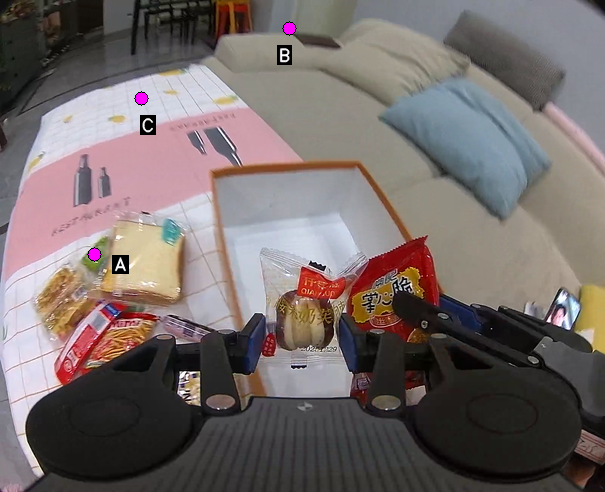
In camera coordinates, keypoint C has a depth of 25 inches.
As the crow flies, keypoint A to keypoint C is 23 inches.
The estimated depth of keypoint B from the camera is 79 inches.
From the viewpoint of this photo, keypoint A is 12 inches away.
